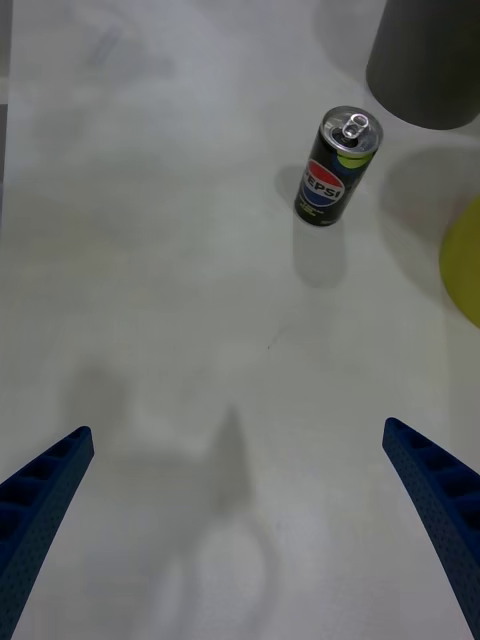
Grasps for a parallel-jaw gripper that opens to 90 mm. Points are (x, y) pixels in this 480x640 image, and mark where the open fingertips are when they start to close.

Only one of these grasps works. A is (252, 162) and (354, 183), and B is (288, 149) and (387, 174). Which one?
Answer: B

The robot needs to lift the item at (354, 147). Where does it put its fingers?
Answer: [[301, 139], [378, 174]]

